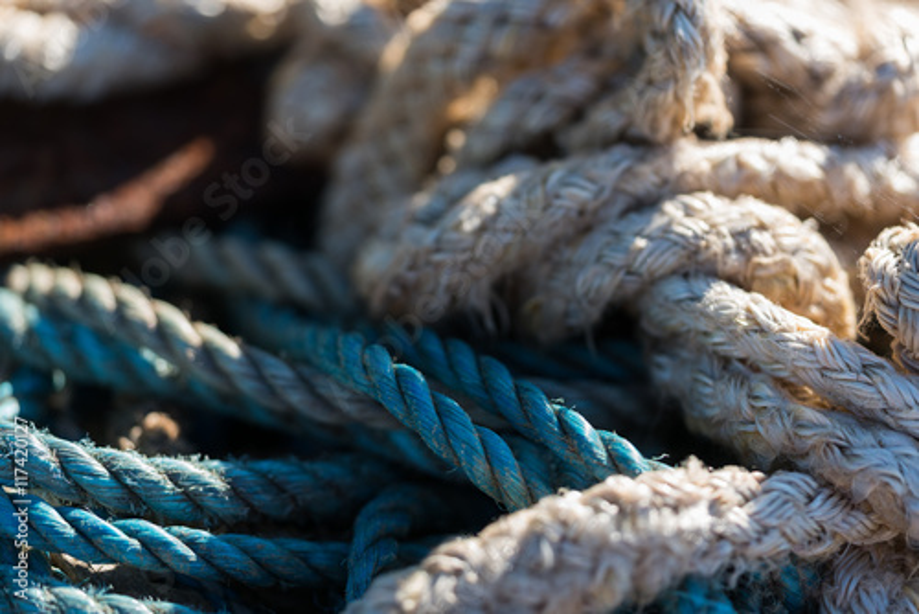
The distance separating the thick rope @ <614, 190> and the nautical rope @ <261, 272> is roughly fifteen centimetres.
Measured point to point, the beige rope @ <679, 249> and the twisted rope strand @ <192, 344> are seventeen centimetres apart.
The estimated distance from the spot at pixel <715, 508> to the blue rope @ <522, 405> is seven centimetres.
